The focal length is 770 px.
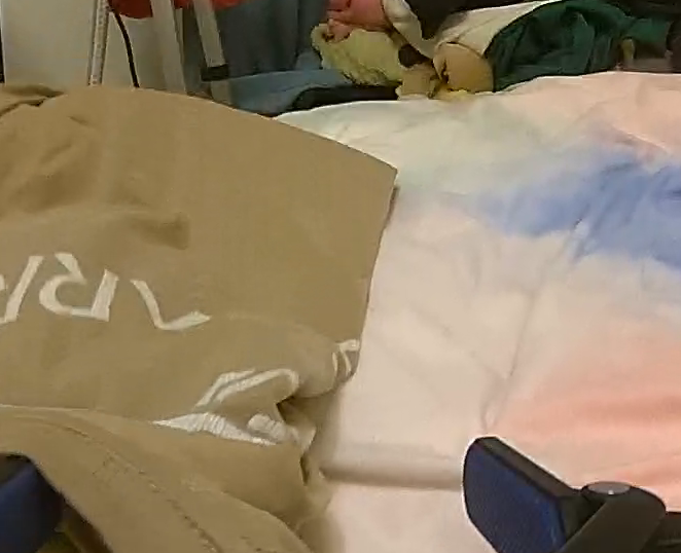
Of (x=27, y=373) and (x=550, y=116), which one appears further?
(x=550, y=116)

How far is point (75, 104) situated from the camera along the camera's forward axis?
0.40m

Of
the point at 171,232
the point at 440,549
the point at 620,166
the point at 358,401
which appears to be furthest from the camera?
the point at 620,166

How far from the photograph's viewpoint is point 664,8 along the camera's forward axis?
3.788 feet

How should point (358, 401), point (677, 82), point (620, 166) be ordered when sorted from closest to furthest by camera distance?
point (358, 401), point (620, 166), point (677, 82)

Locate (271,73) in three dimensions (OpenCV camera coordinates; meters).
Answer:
(-0.127, -0.382, 1.401)

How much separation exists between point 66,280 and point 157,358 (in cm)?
6.0

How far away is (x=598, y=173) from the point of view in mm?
462

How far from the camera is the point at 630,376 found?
299mm

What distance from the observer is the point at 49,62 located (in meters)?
1.63

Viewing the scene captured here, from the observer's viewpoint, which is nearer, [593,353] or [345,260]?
[593,353]

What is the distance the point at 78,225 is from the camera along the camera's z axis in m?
0.32

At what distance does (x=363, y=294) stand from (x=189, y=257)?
8.2cm

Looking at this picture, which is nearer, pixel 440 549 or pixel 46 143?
pixel 440 549

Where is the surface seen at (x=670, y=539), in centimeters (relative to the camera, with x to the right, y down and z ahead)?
(4.2, 3.3, 8.6)

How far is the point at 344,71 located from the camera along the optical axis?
4.440ft

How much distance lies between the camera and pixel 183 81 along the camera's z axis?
1089 mm

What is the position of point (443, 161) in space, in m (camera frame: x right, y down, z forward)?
(0.068, -0.074, 0.491)

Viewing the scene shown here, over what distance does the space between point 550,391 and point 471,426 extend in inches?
1.55

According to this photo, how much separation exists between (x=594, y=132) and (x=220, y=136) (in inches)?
10.48

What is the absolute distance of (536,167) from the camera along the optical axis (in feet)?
1.57

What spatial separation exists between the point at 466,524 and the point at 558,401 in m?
0.08

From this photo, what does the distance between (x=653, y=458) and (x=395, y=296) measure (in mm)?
151
